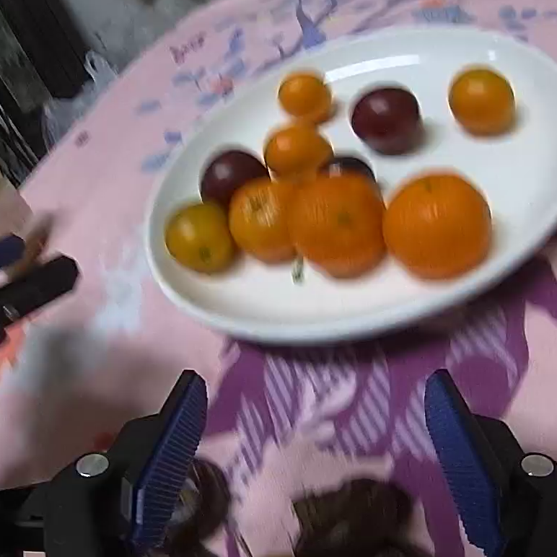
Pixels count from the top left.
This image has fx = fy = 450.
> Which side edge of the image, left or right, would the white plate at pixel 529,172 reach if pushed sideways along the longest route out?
Left
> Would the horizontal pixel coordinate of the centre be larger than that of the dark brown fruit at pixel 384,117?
No
